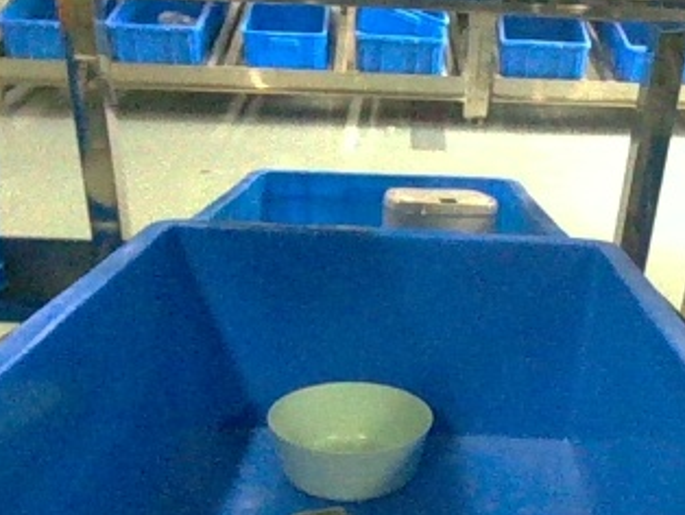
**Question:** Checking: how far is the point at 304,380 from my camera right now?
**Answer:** 70 cm.

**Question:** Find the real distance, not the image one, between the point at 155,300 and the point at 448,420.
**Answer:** 25 cm.

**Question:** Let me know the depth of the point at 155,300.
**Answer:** 61 cm.

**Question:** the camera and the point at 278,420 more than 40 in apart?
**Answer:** No.

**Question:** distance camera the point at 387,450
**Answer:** 58 cm.

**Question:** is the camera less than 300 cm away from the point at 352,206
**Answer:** Yes.

